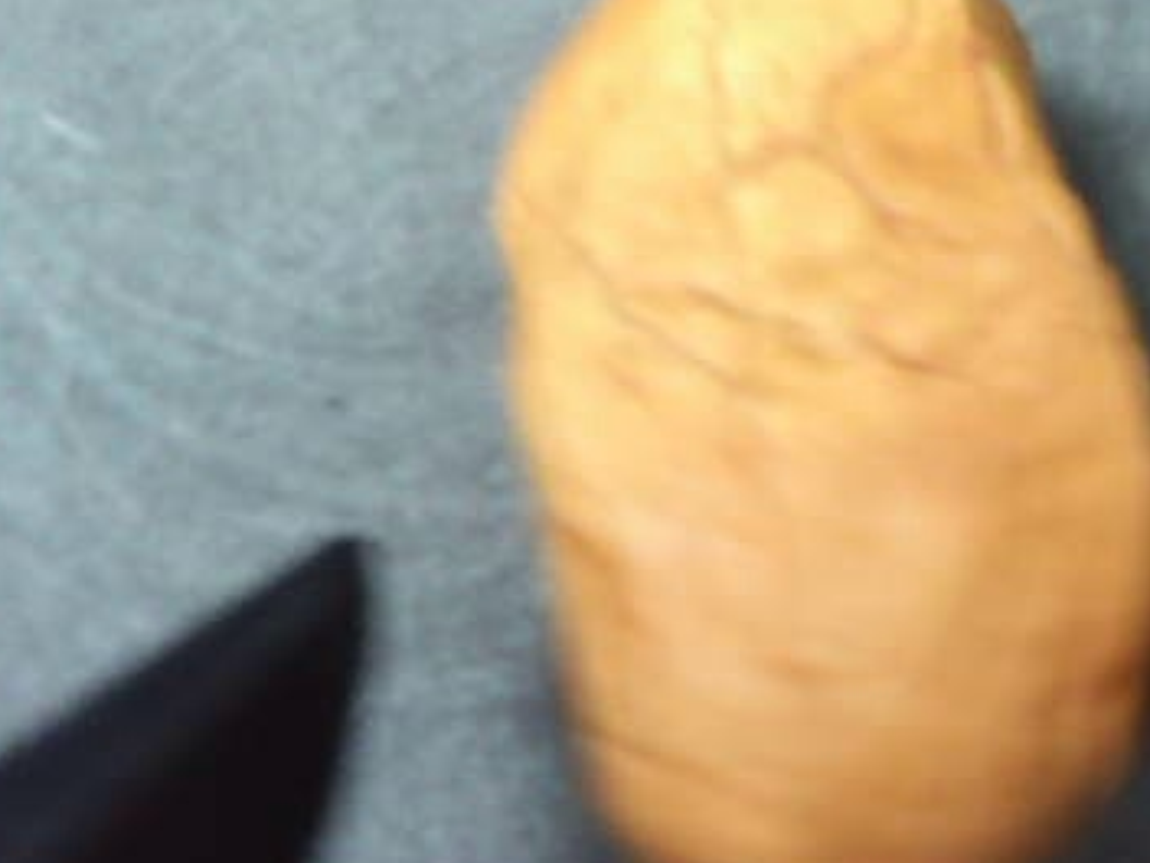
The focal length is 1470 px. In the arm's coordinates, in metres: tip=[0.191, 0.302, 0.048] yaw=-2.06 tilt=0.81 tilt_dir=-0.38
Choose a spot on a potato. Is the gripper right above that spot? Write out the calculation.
Potato: at (821, 429)
Spot straight below the gripper: (776, 577)
Error right in the image ~ 0.005 m
Error up in the image ~ 0.006 m
Image right, in the arm's axes = (cos(yaw), sin(yaw)) = (cos(-2.06), sin(-2.06)) = (-0.470, -0.883)
Image up, in the arm's axes = (-sin(yaw), cos(yaw)) = (0.883, -0.470)
Move = error right * image right + error up * image up = 0.005 * (-0.470, -0.883) + 0.006 * (0.883, -0.470) = (0.003, -0.007) m
Target = tip + move = (0.191, 0.302) + (0.003, -0.007) = (0.194, 0.295) m
Distance to move = sqrt(0.003**2 + (-0.007)**2) = 0.008 m
Lined up (within 0.02 m)? 0.008 < 0.02, so yes
